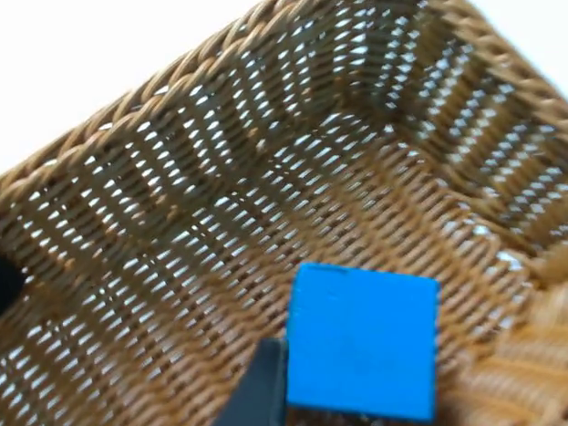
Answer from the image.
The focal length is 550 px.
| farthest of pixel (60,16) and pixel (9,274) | pixel (60,16) |
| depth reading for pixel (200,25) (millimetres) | 442 |
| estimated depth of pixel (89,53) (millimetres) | 434 |
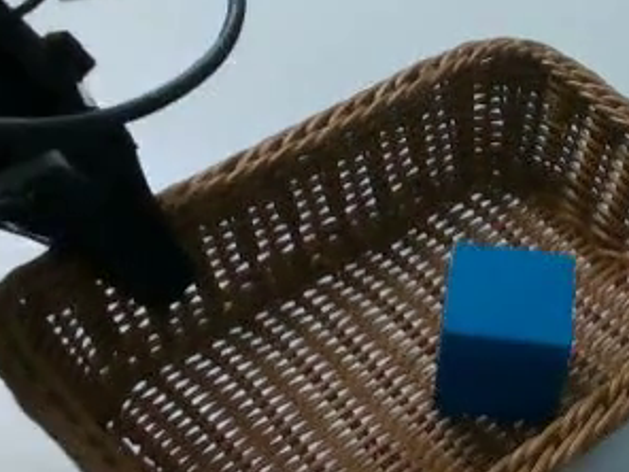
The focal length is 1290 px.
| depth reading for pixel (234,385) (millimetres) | 582 |
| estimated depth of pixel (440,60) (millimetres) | 622 |
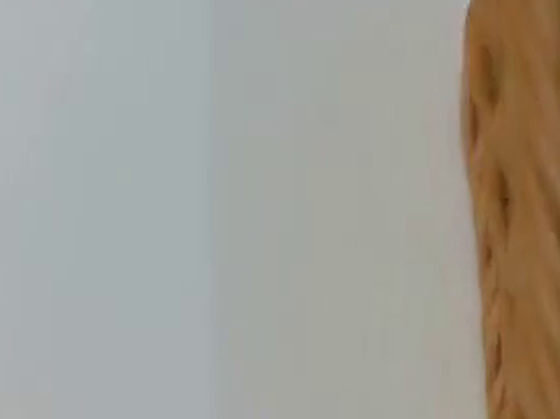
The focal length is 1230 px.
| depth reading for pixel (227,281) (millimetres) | 254 |
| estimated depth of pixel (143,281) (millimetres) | 247 |
